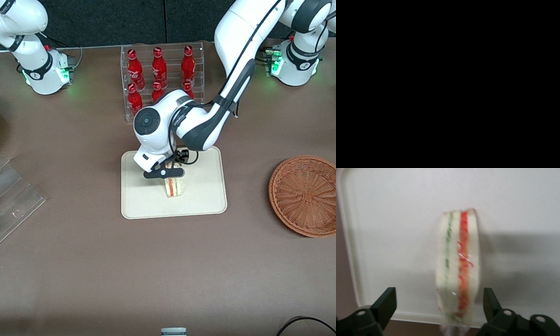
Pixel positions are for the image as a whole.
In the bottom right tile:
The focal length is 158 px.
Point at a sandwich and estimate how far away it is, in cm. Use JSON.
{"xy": [459, 270], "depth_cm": 17.5}
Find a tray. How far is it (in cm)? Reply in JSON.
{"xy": [525, 201], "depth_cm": 21.6}
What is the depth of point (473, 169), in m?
0.217
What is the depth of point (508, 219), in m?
0.225
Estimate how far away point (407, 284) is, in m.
0.273
